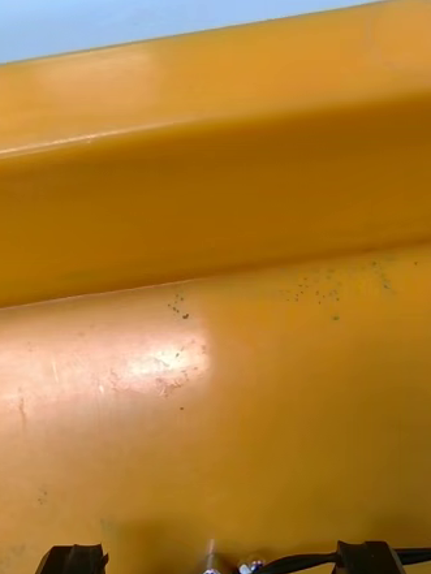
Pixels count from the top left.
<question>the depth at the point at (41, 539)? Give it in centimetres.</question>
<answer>12.4 centimetres.</answer>
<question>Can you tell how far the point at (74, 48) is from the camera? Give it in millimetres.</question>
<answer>159 millimetres.</answer>
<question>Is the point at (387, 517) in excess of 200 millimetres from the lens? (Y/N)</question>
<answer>N.</answer>
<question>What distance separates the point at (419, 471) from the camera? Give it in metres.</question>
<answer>0.121 metres.</answer>
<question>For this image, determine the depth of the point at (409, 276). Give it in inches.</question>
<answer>5.2 inches.</answer>
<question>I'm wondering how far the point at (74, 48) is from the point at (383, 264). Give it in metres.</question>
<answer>0.111 metres.</answer>
